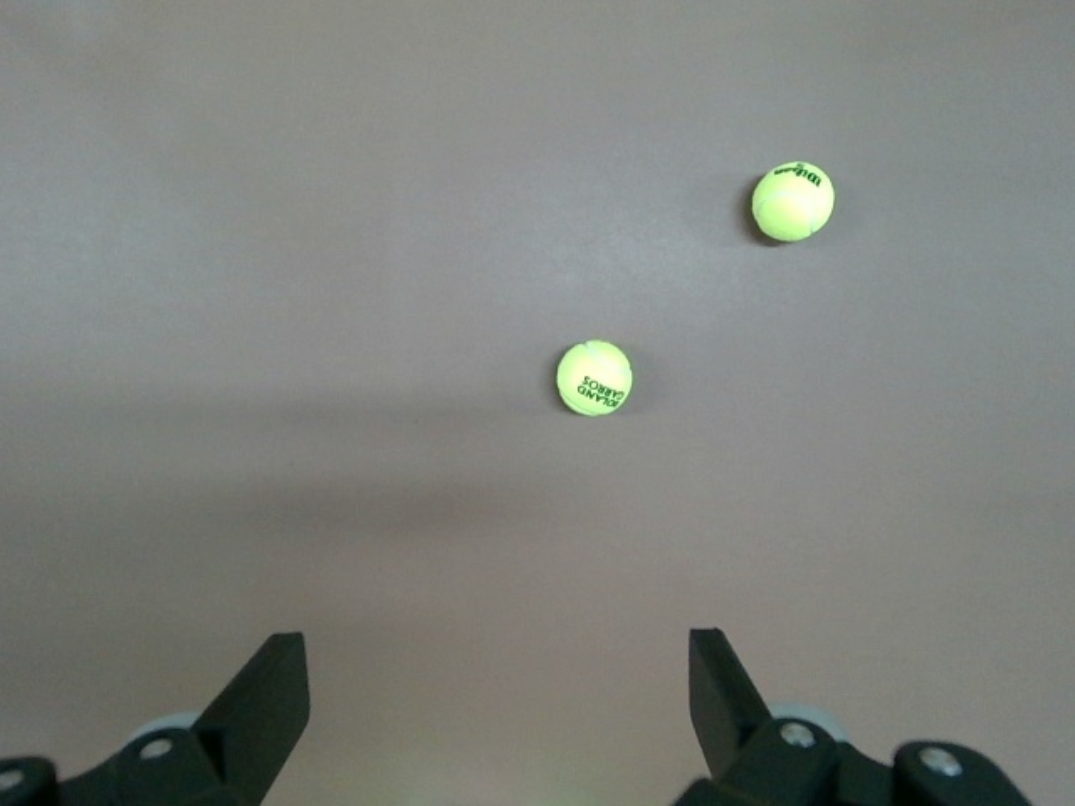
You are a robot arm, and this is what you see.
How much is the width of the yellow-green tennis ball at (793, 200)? approximately 2.7 inches
